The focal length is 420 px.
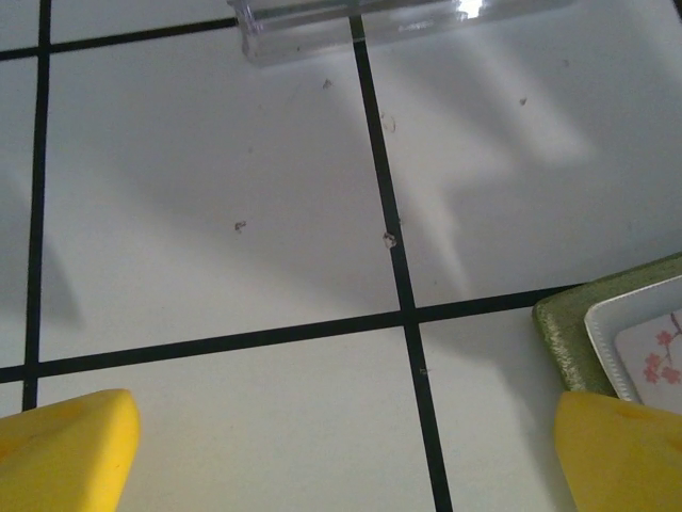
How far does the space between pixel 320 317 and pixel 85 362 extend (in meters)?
0.06

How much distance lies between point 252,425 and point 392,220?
0.210 feet

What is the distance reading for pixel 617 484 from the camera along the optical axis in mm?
75

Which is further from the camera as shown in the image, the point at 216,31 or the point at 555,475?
the point at 216,31

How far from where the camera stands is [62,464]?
7.0cm

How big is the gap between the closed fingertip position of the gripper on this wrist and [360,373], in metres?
0.01

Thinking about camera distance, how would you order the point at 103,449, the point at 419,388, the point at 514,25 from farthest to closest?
the point at 514,25 > the point at 419,388 > the point at 103,449

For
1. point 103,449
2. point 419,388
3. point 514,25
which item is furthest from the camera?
point 514,25

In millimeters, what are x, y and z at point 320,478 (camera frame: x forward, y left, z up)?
(100, 4, -52)

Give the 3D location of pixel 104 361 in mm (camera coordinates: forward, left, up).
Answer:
(109, 61, -27)

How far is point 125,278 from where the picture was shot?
0.11 meters

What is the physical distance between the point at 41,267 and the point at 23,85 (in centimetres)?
6.1

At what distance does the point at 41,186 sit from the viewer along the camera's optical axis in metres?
0.12

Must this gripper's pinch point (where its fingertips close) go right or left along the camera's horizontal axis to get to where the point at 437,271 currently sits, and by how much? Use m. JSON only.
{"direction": "right", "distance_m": 0.025}

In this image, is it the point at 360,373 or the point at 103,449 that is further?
the point at 360,373

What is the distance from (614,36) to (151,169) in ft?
0.47

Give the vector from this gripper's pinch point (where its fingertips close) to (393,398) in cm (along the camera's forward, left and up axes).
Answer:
(1.0, -1.2, 0.0)

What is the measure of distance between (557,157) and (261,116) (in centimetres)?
8.6

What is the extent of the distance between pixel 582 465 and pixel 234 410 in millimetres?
78

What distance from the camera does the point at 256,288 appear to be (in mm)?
112

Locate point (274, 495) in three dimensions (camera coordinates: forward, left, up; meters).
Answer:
(0.100, 0.015, -0.056)

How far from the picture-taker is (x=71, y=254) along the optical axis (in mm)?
116

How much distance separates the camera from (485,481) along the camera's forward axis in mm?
99

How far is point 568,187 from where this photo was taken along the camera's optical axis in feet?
0.38

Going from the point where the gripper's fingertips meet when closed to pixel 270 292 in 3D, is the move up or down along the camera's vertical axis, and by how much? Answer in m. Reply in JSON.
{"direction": "up", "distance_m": 0.025}

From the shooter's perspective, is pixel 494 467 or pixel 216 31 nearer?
pixel 494 467

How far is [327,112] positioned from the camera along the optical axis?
0.12m
